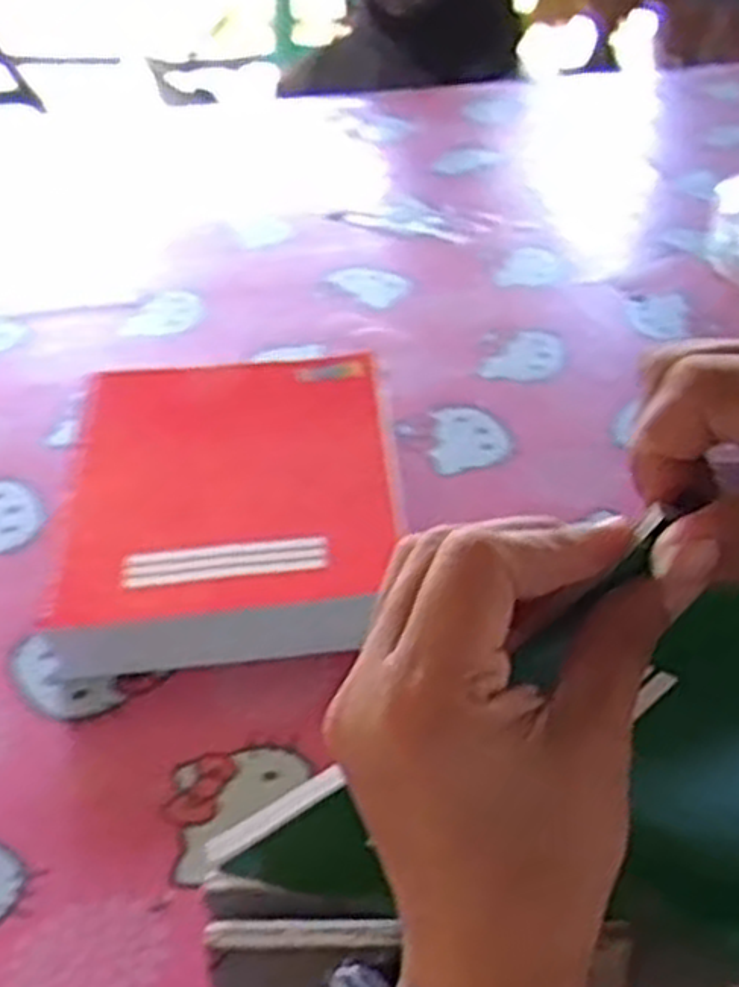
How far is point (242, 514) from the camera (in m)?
0.70
